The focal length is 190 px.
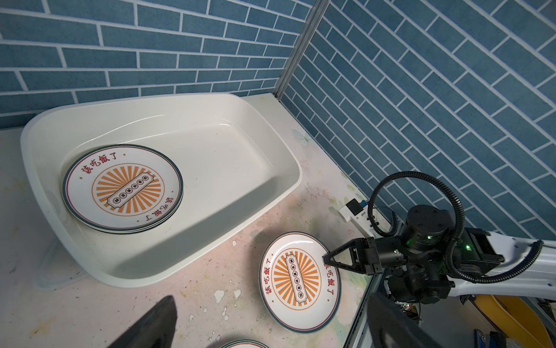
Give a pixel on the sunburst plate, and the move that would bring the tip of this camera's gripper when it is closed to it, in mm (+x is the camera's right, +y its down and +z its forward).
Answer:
[122, 188], offset (-271, -55, 264)

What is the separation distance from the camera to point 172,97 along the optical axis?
442mm

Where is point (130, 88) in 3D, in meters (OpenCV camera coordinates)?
(-0.333, -0.226, 0.464)

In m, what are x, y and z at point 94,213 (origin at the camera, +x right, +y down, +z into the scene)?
(-0.290, 0.034, 0.321)

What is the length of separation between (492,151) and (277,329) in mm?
730

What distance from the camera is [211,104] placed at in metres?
0.526

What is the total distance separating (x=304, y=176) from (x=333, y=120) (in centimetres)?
30.8

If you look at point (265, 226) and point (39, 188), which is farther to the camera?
point (265, 226)

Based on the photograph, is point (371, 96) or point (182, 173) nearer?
point (182, 173)

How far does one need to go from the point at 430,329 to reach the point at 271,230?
53.6cm

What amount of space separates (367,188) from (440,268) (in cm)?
49.4

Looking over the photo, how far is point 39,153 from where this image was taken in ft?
0.957

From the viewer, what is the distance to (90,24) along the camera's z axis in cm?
34.1

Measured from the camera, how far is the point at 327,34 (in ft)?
2.314

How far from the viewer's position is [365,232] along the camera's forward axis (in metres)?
0.422

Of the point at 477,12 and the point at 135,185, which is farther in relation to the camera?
the point at 477,12

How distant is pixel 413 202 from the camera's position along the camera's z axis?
727 mm

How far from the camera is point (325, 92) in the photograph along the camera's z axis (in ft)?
2.571
